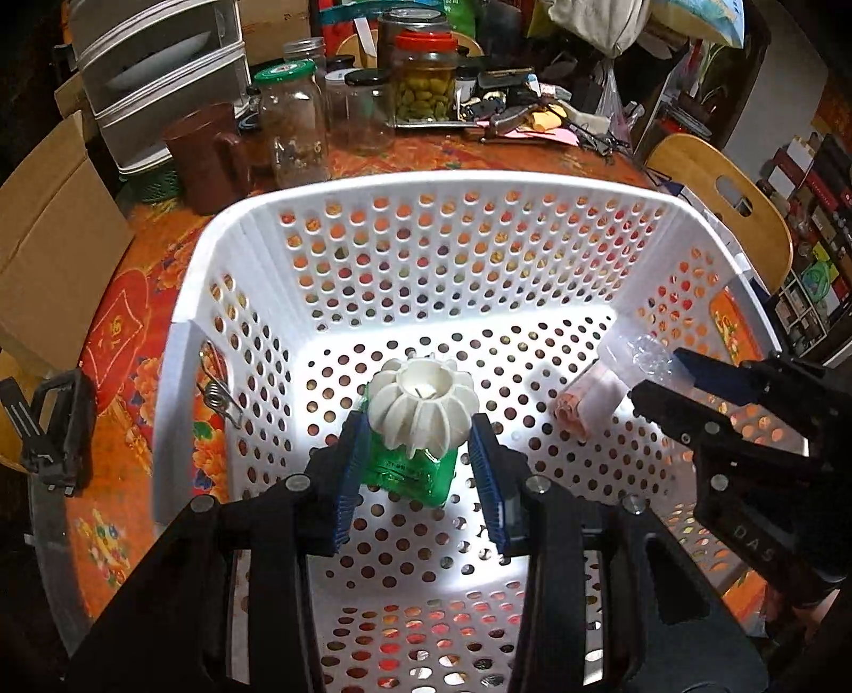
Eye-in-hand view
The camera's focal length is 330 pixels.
- How wide should I open the fingers to get around the white ribbed ball?
- 4.0 cm
- From where the camera stands, is the white perforated basket or the brown mug closer?
- The white perforated basket
- Which has the lower depth value, the green packet or the metal clip?
- The metal clip
- If you stretched a string from the brown mug at pixel column 205, row 158 straight to the metal clip at pixel column 216, row 397, how long would it be?
- 28.5 cm
- Say the depth of the white ribbed ball.
- 10.6 cm
